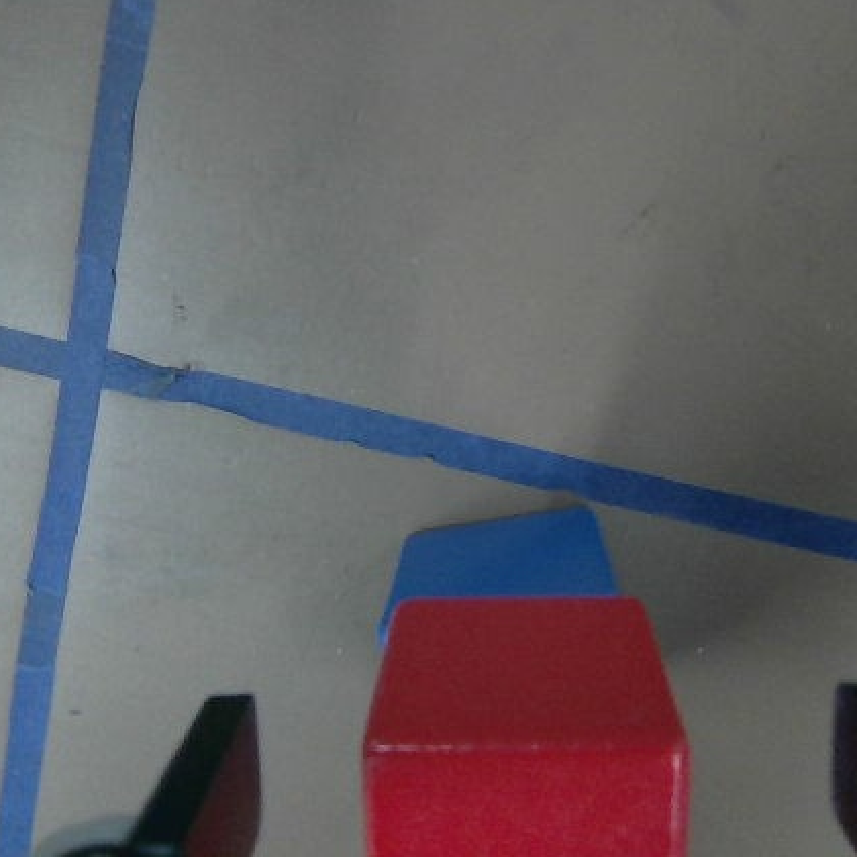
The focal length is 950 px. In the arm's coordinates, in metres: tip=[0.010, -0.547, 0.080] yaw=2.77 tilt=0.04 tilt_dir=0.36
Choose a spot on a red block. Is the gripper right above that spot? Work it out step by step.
Red block: at (527, 733)
Where the gripper would land: (539, 708)
Error right in the image ≈ -0.002 m
Error up in the image ≈ 0.006 m (measured in the arm's xy plane; from this camera angle, the point appears below the landing spot)
Image right, in the arm's axes = (cos(yaw), sin(yaw)) = (cos(2.77), sin(2.77)) = (-0.932, 0.363)
Image up, in the arm's axes = (-sin(yaw), cos(yaw)) = (-0.363, -0.932)
Move = error right × image right + error up × image up = -0.002 × (-0.932, 0.363) + 0.006 × (-0.363, -0.932) = (0.000, -0.006) m
Target = tip + move = (0.010, -0.547) + (0.000, -0.006) = (0.010, -0.553) m
Distance to move = √(0.000² + (-0.006)²) = 0.006 m
Lined up (within 0.02 m)? 0.006 < 0.02, so yes
